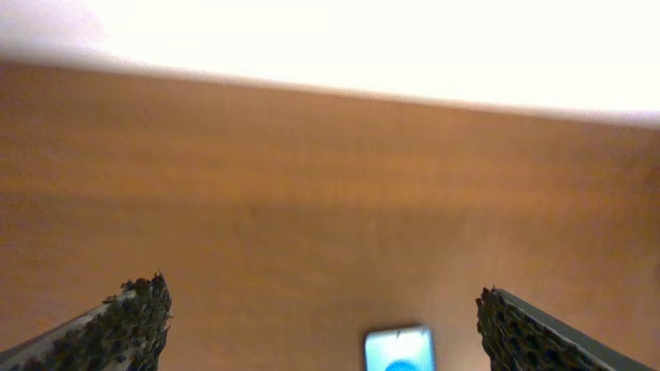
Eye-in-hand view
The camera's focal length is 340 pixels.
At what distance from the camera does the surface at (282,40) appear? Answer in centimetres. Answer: It's roughly 34 centimetres from the lens.
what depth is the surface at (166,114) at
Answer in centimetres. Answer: 32 centimetres or so.
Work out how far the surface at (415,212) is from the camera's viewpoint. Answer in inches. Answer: That's 14 inches.
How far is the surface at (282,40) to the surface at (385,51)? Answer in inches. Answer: About 4 inches, straight-line.
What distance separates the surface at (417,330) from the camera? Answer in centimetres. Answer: Estimated at 33 centimetres.
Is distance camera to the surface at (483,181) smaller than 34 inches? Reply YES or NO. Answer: YES
